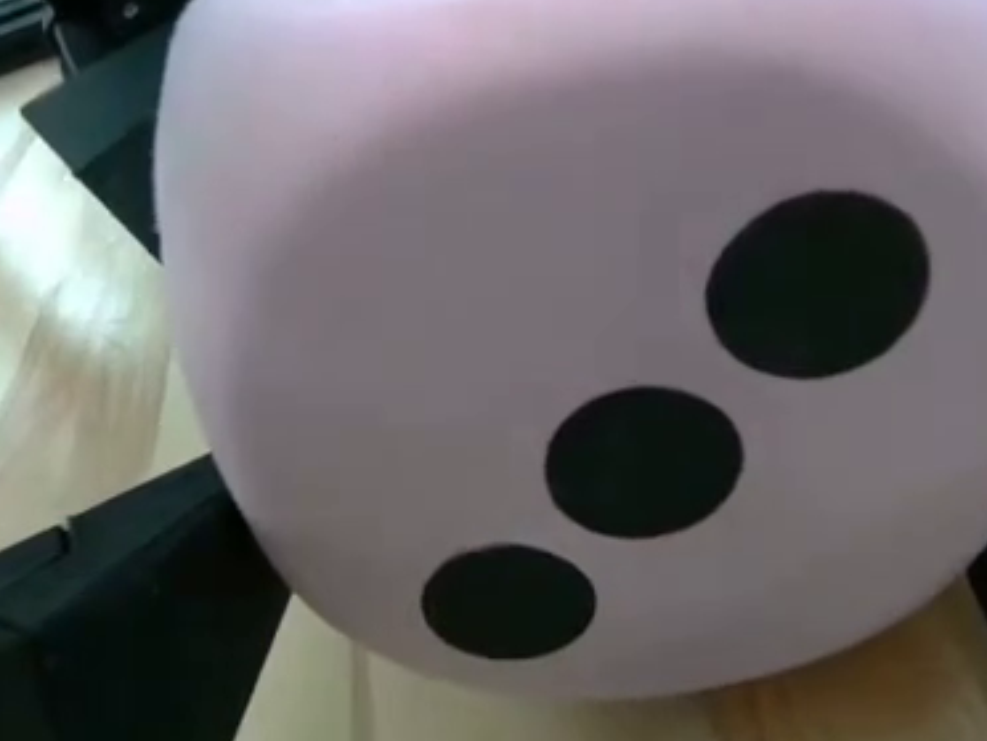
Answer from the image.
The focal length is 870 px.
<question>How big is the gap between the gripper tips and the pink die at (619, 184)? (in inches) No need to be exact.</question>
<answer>2</answer>
